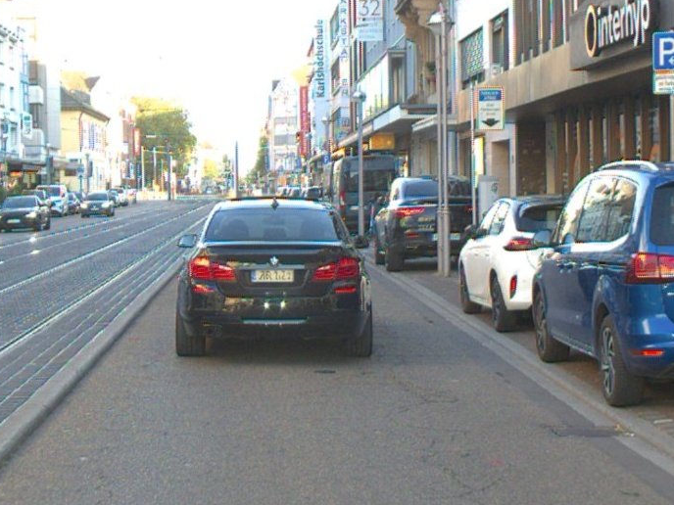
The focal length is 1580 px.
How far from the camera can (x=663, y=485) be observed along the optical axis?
28.8 ft

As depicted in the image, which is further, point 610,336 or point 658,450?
point 610,336

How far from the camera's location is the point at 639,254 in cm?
1133

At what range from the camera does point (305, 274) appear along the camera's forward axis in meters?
14.0

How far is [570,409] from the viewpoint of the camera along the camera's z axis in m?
11.7

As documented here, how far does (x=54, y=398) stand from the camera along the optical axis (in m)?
11.3

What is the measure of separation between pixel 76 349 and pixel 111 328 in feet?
7.28

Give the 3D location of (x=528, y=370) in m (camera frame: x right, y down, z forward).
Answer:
(1.69, 0.99, 14.11)

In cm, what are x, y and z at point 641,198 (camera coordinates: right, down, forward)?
(217, -37, 1143)

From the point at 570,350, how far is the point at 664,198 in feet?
11.7

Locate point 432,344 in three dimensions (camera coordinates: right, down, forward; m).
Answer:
(0.97, 0.89, 16.28)

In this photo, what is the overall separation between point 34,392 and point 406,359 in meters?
4.40

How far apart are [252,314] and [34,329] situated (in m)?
4.32

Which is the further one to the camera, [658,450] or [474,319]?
[474,319]

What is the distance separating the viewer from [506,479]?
887 centimetres

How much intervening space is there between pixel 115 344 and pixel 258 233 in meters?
2.50

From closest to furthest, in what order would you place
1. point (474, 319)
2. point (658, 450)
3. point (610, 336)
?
1. point (658, 450)
2. point (610, 336)
3. point (474, 319)

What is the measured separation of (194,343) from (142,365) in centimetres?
57

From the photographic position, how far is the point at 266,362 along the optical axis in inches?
576

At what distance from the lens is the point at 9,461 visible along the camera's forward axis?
9.02 meters

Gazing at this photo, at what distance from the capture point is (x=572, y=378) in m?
13.3

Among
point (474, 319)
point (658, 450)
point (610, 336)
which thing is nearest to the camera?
point (658, 450)
